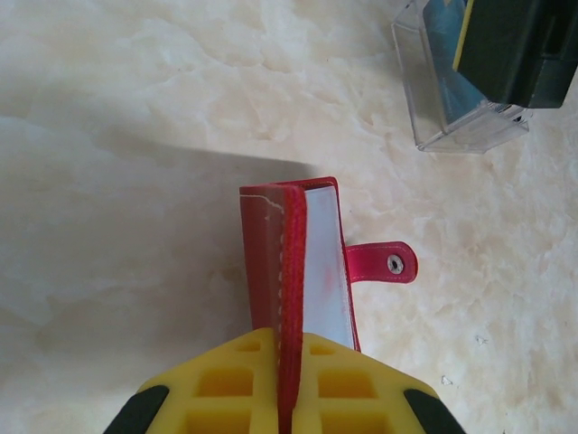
the spot at column 419, row 370 depth value	23 centimetres
depth to the spot at column 247, row 138	19 centimetres
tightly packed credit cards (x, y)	Not found
